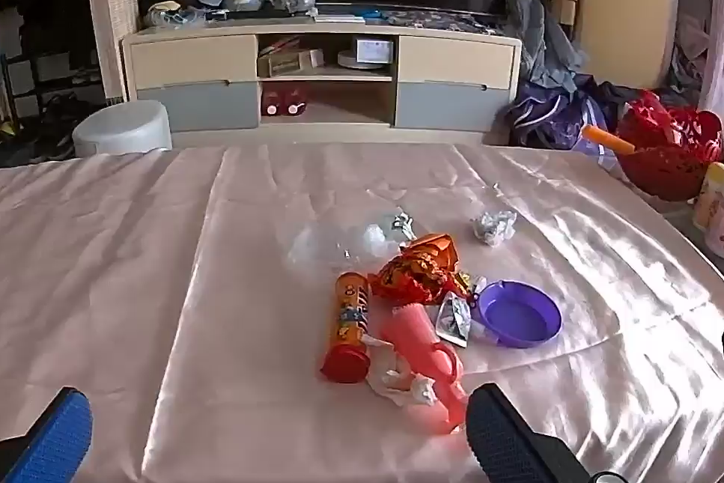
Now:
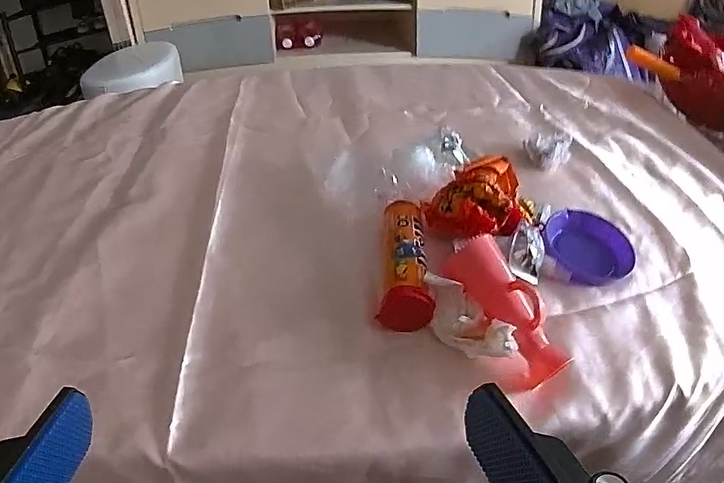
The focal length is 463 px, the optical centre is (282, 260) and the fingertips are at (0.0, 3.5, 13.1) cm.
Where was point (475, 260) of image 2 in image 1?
[405, 325]
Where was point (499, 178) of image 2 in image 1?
[439, 254]
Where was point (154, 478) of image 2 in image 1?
out of view
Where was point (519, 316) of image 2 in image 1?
[439, 372]
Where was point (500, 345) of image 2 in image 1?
[421, 395]
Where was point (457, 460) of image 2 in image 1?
out of view
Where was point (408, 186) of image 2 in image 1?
[358, 260]
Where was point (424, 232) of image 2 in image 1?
[368, 300]
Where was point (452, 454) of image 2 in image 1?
out of view
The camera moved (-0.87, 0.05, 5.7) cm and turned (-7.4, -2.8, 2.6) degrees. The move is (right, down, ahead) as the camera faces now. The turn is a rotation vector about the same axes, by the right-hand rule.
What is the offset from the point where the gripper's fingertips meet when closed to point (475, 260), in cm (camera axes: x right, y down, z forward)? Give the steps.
Match in image 1: (405, 325)
Lens distortion: too large to triangulate
Depth ≈ 24.0 cm
Right of the camera ≈ 10.6 cm
Down from the camera ≈ 0.0 cm
Offset = (right, down, depth) - fingertips = (10.6, 0.0, 24.0) - (0.0, 3.5, 13.1) = (10.6, -3.5, 10.9) cm
Between the fingers? no
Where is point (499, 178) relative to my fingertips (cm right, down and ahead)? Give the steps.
Match in image 1: (439, 254)
Lens distortion: too large to triangulate
Depth ≈ 31.7 cm
Right of the camera ≈ 16.3 cm
Down from the camera ≈ -6.1 cm
Offset = (right, down, depth) - fingertips = (16.3, -6.1, 31.7) - (0.0, 3.5, 13.1) = (16.3, -9.6, 18.6) cm
Between the fingers? no
